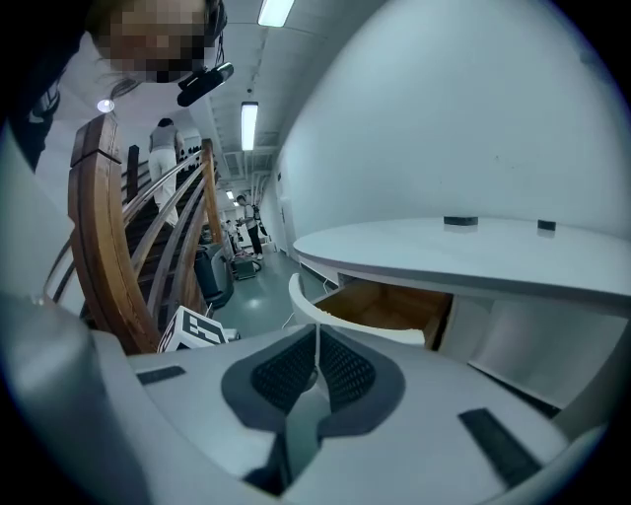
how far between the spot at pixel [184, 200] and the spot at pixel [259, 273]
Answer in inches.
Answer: Straight line: 66 in.
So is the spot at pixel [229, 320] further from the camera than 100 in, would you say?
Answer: No
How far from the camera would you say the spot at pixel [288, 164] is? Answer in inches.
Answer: 85 in, roughly.
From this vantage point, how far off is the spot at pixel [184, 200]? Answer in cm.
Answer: Maybe 116 cm.
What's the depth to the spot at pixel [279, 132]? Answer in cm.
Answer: 227 cm.
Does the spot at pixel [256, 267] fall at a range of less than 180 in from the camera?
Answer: Yes
